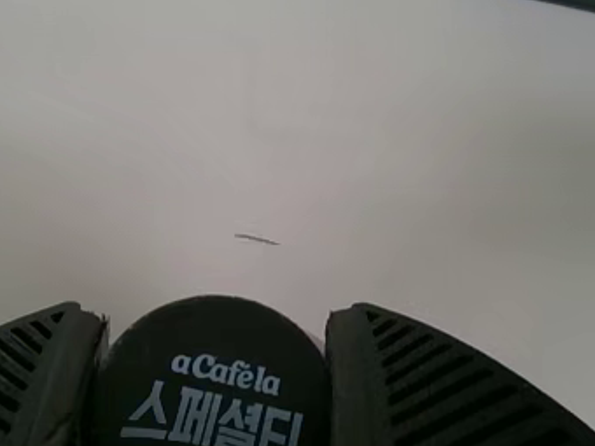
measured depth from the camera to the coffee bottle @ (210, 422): 10.1 cm
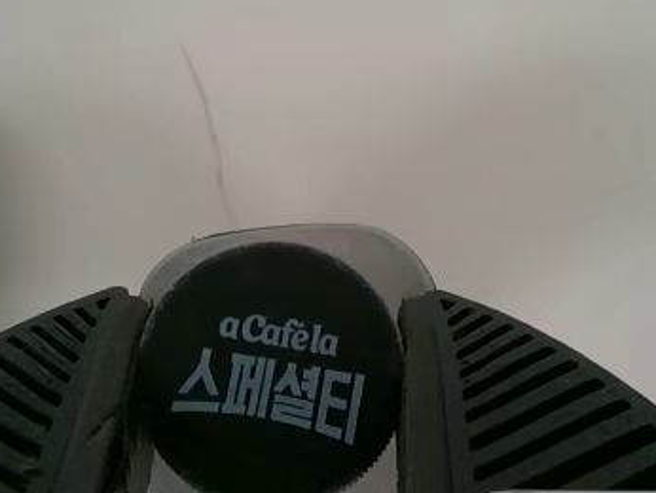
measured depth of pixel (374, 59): 30.6 cm
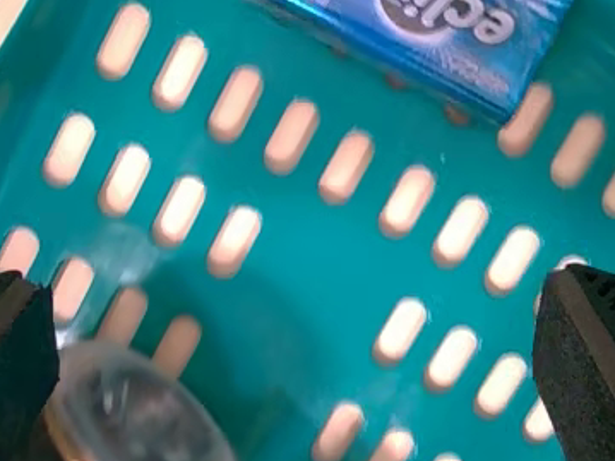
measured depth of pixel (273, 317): 19.9 cm
